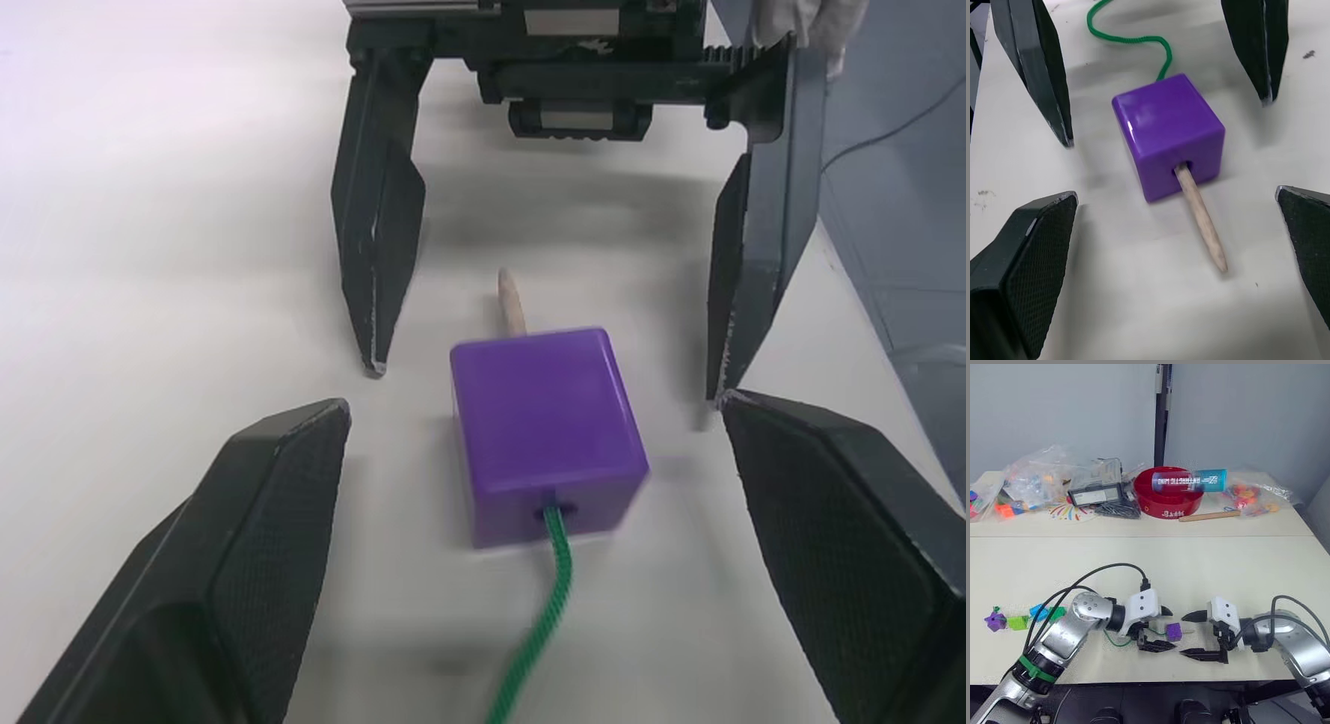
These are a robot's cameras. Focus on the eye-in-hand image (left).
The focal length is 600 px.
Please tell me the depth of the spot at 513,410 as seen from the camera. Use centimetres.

9.9 centimetres

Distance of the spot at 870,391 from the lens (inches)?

5.2 inches

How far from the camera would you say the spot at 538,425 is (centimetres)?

9.7 centimetres

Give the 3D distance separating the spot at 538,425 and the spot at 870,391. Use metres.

0.084 metres

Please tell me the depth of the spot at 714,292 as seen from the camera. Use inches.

5.0 inches

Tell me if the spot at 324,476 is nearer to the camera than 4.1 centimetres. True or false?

false

